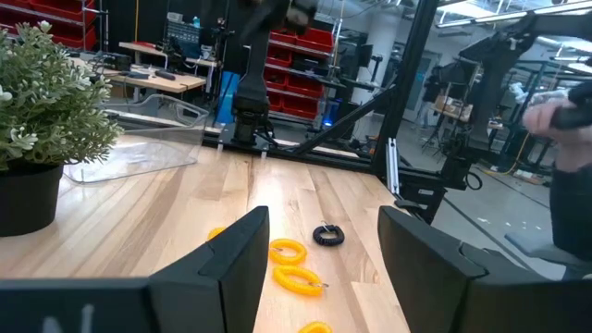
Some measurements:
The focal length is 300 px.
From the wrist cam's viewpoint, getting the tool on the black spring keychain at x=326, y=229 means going down.
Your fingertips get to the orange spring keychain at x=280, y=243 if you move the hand 36 mm left, 187 mm down and 264 mm forward.
